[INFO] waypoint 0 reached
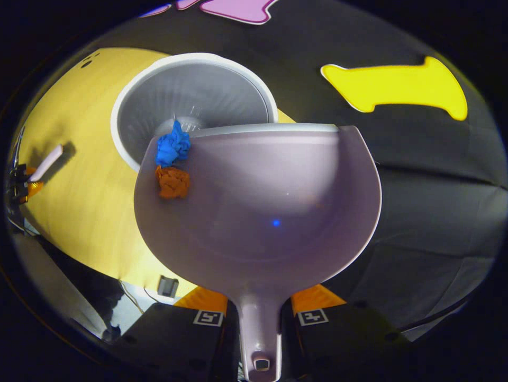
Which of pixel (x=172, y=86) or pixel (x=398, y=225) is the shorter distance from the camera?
pixel (x=172, y=86)

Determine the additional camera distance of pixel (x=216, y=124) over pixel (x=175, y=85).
145 millimeters

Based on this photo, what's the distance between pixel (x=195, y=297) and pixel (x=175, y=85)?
337 millimeters

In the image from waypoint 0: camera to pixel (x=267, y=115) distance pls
244 millimeters

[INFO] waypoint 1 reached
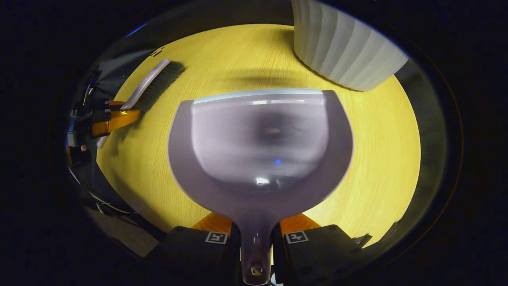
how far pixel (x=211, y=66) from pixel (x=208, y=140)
171 millimeters

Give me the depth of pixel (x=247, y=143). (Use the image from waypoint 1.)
144 millimeters

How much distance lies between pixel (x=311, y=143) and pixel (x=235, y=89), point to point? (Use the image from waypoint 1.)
140 millimeters

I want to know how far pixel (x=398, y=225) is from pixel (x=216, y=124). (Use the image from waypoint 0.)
637 millimeters

